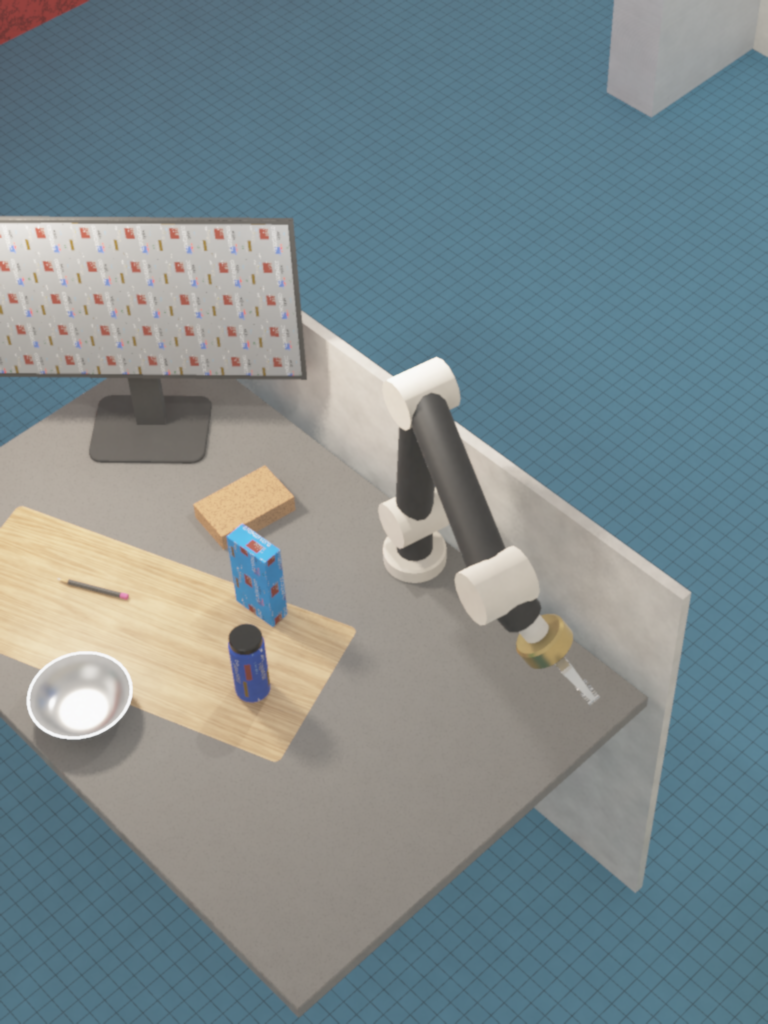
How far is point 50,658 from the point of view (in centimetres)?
306.7

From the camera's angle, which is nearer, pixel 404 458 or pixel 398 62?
pixel 404 458

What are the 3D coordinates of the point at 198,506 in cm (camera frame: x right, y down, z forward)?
(-33.5, -1.0, 322.8)

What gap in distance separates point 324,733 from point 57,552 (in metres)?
0.629

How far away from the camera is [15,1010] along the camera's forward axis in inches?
134.73

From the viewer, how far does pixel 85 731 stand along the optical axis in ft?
9.721

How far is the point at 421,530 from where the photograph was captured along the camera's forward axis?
3.059m

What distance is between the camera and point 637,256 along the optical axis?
4744 mm

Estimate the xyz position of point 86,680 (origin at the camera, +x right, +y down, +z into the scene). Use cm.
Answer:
(-50.3, 28.5, 302.4)

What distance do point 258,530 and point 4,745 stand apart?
94.0cm

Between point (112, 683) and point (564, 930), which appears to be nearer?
point (112, 683)

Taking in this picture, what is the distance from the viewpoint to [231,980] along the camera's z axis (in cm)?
344.9

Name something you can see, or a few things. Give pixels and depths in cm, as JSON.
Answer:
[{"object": "pencil", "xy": [95, 588], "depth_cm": 315.0}]

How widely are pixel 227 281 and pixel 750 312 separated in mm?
1931

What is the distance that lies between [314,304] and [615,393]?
82.8 centimetres

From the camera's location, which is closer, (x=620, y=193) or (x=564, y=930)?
(x=564, y=930)

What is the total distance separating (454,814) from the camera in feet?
9.341

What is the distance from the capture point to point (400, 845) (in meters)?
2.814
